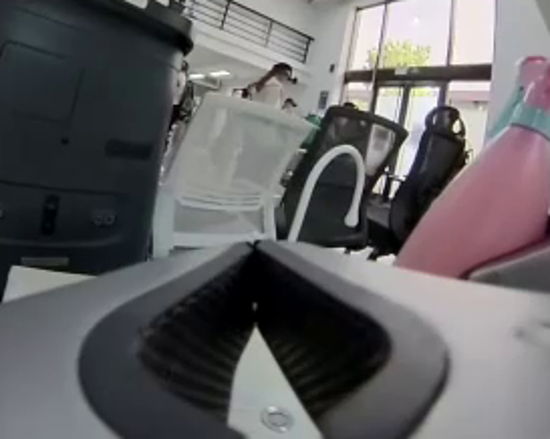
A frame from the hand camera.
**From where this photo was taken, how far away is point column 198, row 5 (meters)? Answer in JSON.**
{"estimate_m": 4.864}

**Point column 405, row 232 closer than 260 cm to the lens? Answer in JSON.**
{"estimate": true}

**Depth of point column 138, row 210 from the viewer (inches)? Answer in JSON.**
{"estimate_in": 27.2}

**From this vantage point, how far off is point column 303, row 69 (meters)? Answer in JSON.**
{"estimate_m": 6.697}

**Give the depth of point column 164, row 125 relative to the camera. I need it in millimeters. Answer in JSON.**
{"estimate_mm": 675}

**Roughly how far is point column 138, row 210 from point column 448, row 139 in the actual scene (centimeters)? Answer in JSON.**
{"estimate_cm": 156.8}

